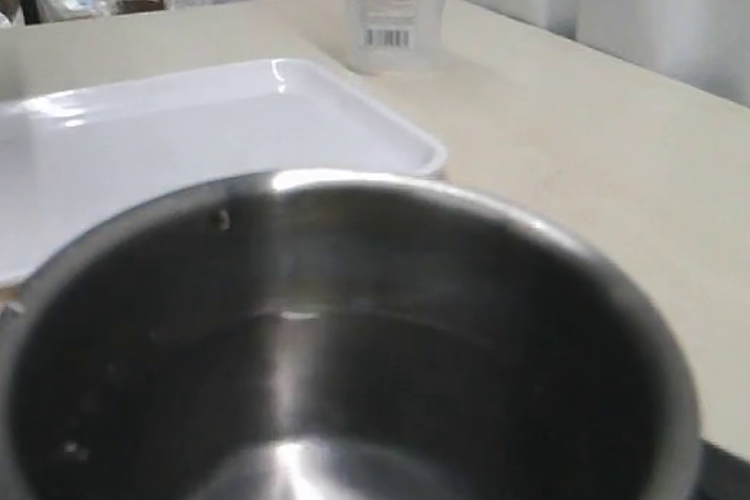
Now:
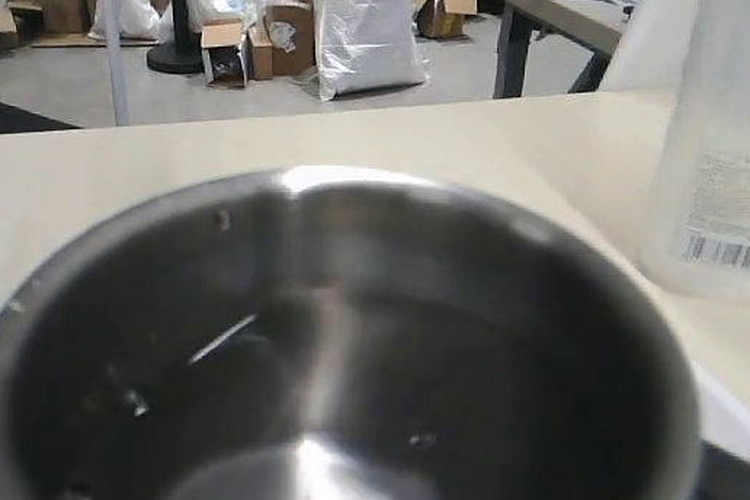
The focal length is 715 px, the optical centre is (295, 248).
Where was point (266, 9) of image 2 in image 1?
[117, 5]
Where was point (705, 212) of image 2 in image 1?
[368, 11]
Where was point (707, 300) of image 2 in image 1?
[383, 75]
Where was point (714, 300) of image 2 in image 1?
[388, 74]
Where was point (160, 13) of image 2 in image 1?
[10, 19]
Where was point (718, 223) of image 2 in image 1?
[376, 17]
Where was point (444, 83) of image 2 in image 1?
hidden
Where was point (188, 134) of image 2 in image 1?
[28, 31]
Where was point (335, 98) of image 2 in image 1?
hidden
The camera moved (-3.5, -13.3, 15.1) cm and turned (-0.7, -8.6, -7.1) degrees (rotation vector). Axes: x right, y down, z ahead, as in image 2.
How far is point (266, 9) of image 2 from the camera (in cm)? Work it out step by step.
In image 1: (117, 5)
Lens distortion: small
Corrected for the turn = (117, 5) rotated by (0.7, 8.6, 7.1) degrees = (258, -12)
Shift in y = -12 - 9 = -21 px
Pixels from centre = -12 - 248 = -260 px
Depth = (focal length * move down - pixels from centre * move ahead) / shift = (715 * (-13.3) - (-260) * 15.1) / (-21) = (-9509.5 - (-3926)) / (-21) = -5583.5 / (-21) = 265.9 cm
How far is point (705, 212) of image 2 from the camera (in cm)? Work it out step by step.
In image 1: (368, 11)
Lens distortion: small
Corrected for the turn = (368, 11) rotated by (0.7, 8.6, 7.1) degrees = (510, 12)
Shift in y = 12 - 212 = -200 px
Pixels from centre = 12 - 248 = -236 px
Depth = (focal length * move down - pixels from centre * move ahead) / shift = (715 * (-13.3) - (-236) * 15.1) / (-200) = (-9509.5 - (-3563.6)) / (-200) = -5945.9 / (-200) = 29.7 cm
